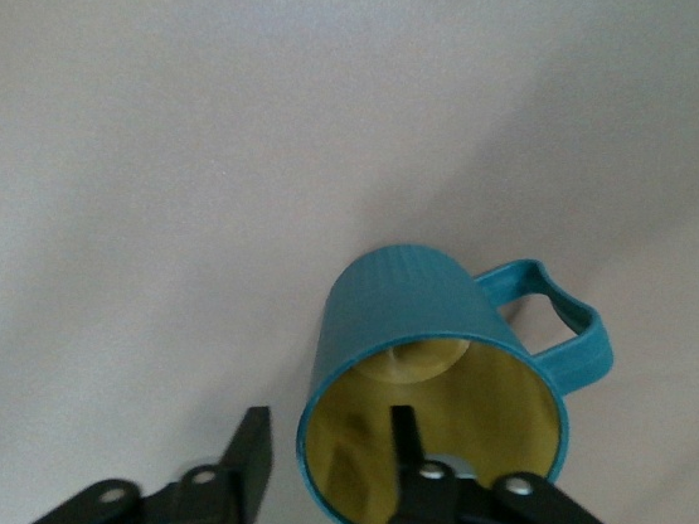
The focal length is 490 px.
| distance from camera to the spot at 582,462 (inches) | 10.3 |
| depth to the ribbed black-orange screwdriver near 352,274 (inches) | Ribbed black-orange screwdriver not visible. |
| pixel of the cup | 411,325 |
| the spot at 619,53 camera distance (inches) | 7.9 |
